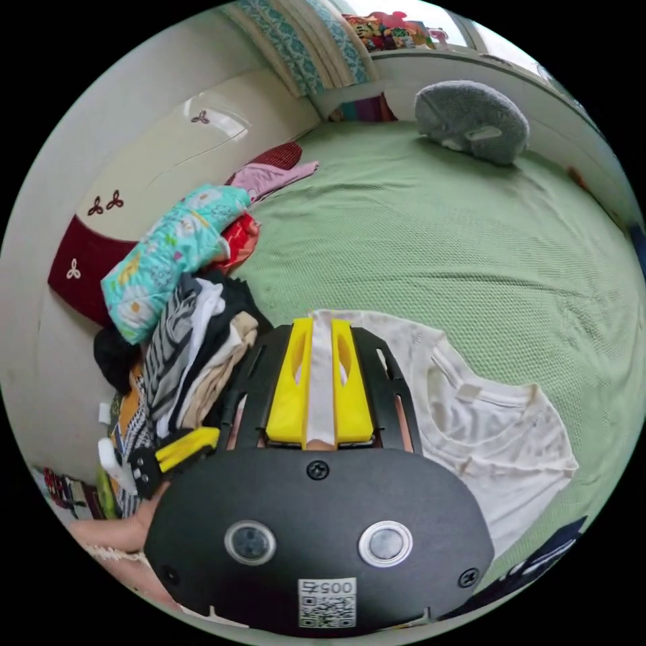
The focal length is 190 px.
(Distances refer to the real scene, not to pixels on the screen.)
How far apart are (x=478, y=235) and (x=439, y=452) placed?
370mm

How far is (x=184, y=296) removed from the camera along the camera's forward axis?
1.013ft

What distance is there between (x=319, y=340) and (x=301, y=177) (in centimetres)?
61.4

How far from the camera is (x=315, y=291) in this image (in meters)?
0.34

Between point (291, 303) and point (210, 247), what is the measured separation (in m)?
0.28

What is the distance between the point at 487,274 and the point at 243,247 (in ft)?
1.93

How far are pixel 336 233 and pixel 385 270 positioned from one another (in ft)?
0.51

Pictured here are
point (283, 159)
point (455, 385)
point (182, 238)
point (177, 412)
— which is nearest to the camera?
point (455, 385)

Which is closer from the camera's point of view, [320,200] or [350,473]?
[350,473]

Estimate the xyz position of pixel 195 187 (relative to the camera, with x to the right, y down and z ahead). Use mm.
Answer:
(-497, -530, 497)

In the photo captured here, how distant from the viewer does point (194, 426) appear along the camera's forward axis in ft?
0.82

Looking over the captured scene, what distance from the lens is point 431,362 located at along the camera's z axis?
0.733 feet

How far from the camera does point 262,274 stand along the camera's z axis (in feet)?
1.36

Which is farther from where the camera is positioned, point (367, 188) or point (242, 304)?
point (367, 188)

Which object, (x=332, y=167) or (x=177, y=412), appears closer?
(x=177, y=412)

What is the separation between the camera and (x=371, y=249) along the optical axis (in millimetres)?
325

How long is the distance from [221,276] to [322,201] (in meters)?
0.33

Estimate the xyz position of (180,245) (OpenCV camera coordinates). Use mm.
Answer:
(-373, -207, 371)

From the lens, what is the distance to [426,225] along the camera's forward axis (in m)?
0.30

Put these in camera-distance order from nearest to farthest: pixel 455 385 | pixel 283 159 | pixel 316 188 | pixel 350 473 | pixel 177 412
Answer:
pixel 350 473, pixel 455 385, pixel 177 412, pixel 316 188, pixel 283 159

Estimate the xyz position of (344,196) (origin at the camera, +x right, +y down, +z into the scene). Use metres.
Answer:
(0.050, -0.339, 0.425)

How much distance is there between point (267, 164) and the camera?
578 millimetres

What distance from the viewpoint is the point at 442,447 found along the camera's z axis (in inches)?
7.09
